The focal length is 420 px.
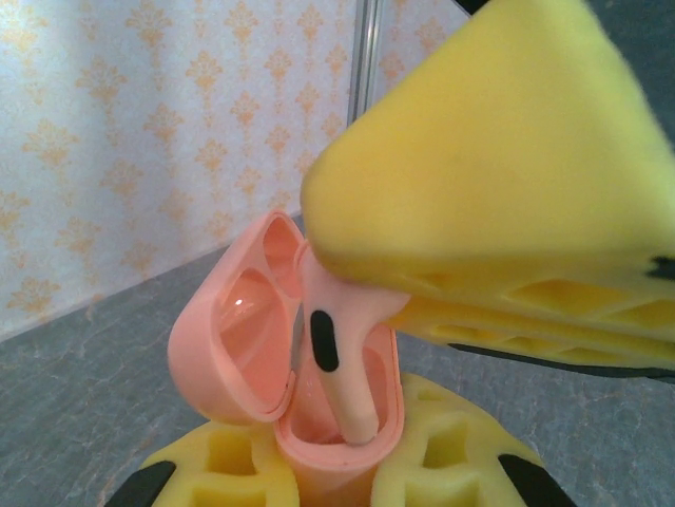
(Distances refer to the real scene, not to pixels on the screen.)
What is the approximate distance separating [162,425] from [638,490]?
0.483m

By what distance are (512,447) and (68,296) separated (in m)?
0.638

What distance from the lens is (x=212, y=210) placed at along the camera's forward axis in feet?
2.289

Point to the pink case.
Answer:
(227,349)

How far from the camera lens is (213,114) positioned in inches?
24.73

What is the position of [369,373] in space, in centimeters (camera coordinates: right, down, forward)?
(0.7, 2.3, 7.9)

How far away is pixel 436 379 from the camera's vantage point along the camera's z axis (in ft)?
1.665

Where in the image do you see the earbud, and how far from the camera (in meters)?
(348, 391), 0.063 meters

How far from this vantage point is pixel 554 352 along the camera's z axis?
76 mm

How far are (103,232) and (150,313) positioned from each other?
128 millimetres

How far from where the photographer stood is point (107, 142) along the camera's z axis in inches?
20.75

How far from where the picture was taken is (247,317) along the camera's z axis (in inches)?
2.91

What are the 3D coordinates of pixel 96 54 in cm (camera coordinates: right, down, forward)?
(-27.5, -23.3, 48.0)

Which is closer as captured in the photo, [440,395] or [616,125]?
[616,125]

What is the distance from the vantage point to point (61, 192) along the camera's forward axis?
510mm

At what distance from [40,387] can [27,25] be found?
15.15 inches

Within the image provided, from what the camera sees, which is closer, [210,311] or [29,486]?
[210,311]

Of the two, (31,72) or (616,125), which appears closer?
(616,125)

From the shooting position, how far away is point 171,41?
1.765ft
